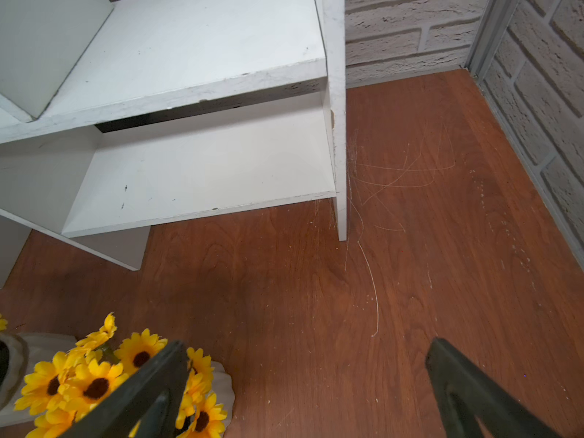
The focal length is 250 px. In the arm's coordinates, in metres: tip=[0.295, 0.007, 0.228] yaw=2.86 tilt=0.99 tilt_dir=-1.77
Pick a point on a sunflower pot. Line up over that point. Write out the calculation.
Sunflower pot: pixel (30, 347)
Where the gripper would land: (337, 364)
Error right in the picture ≈ -0.356 m
Error up in the picture ≈ 0.012 m
Picture right, in the arm's axes = (cos(yaw), sin(yaw)) = (cos(2.86), sin(2.86)) = (-0.961, 0.278)
Picture up, in the arm's axes = (-sin(yaw), cos(yaw)) = (-0.278, -0.961)
Move = error right × picture right + error up × picture up = -0.356 × (-0.961, 0.278) + 0.012 × (-0.278, -0.961) = (0.339, -0.111) m
New position = tip + move = (0.295, 0.007) + (0.339, -0.111) = (0.634, -0.104) m
Length of the move = √(0.339² + (-0.111)²) = 0.357 m
Lined up already (within 0.02 m)? 0.357 ≥ 0.02, so no
